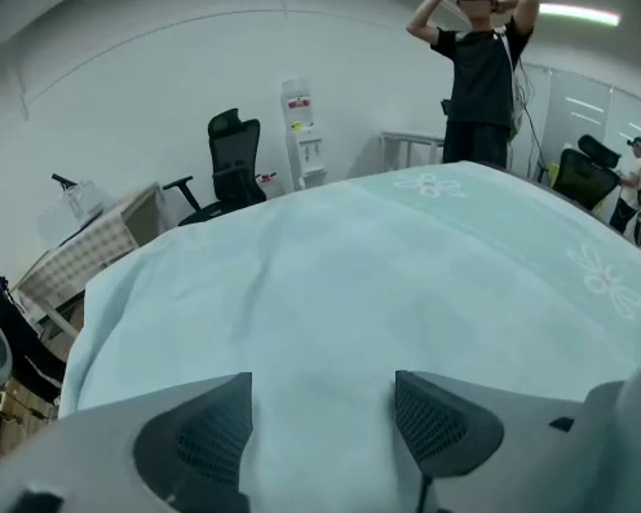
Measured from the camera, pixel column 331, row 155 is 219 centimeters away.
Measured from the camera, pixel column 303, row 131 is 168 centimeters away.
Measured from the camera, pixel column 345, row 104 is 193 centimeters away.
Measured from the camera, pixel column 300, row 102 is 157 centimeters away.
Measured from the camera, pixel column 221, row 305 is 17 centimeters away.
Measured from the camera, pixel column 288, row 327 is 15 centimeters away.
